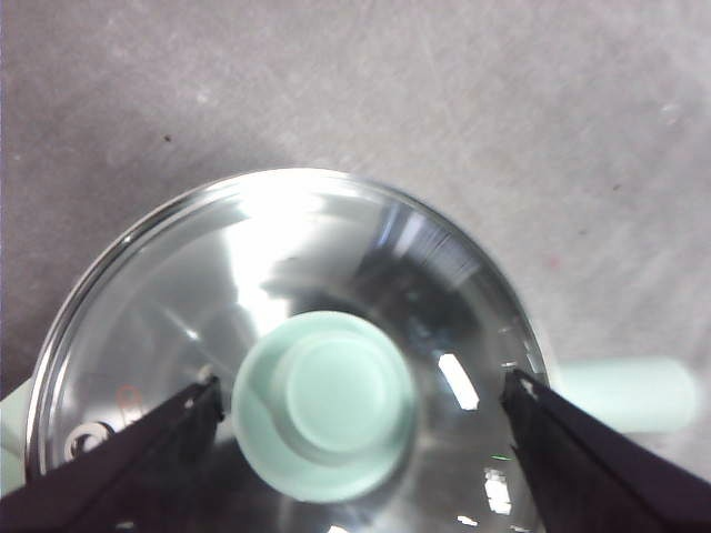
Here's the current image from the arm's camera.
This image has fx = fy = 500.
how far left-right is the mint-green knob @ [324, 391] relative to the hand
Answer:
About 1.0 cm left, I think.
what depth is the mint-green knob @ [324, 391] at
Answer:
The camera is 11.5 cm from the mint-green knob @ [324, 391].
